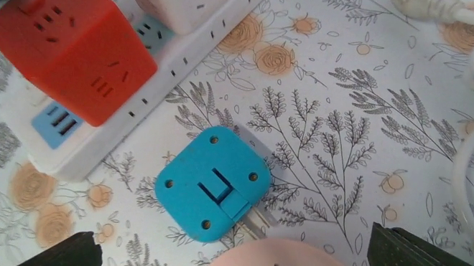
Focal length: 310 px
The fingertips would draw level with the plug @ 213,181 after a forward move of 8.9 cm.
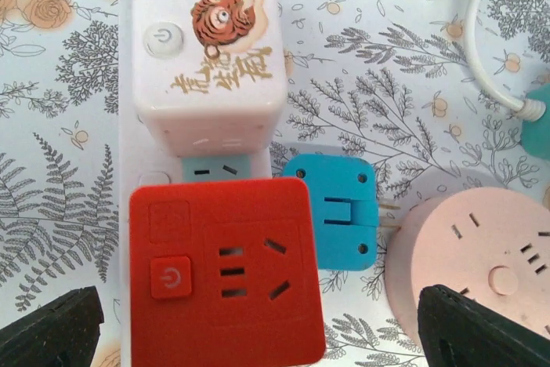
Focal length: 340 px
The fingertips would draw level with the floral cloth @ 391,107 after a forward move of 15.3 cm.
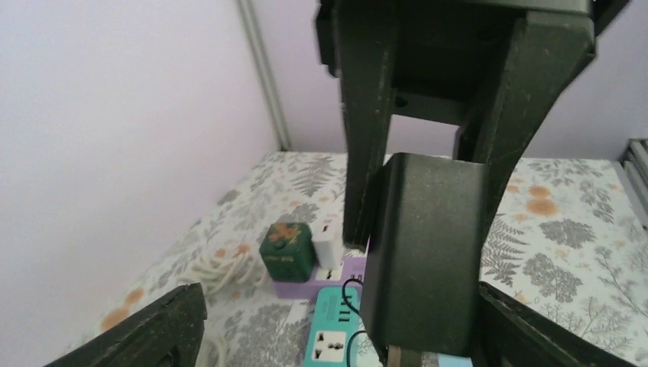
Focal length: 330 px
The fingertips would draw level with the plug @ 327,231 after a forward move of 29.1 cm.
